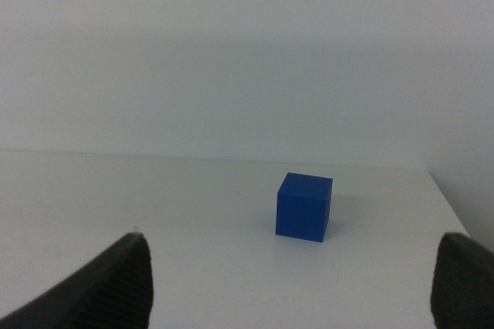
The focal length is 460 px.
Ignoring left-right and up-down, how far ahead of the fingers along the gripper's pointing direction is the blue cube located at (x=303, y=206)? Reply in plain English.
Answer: The approach-axis offset between the TCP and the blue cube located at (x=303, y=206) is 12.3 in.
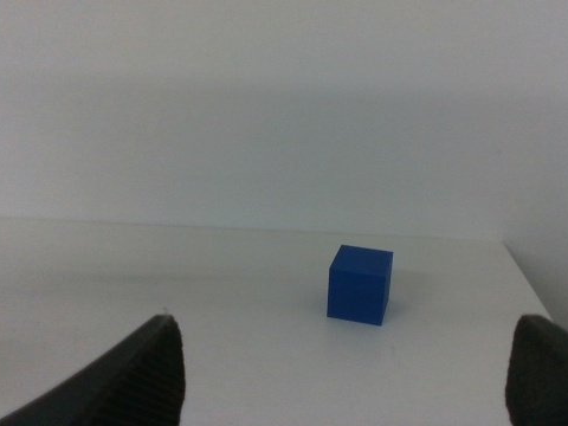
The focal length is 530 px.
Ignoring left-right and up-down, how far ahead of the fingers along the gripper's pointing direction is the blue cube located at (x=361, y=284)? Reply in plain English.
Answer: The approach-axis offset between the TCP and the blue cube located at (x=361, y=284) is 12.3 in.
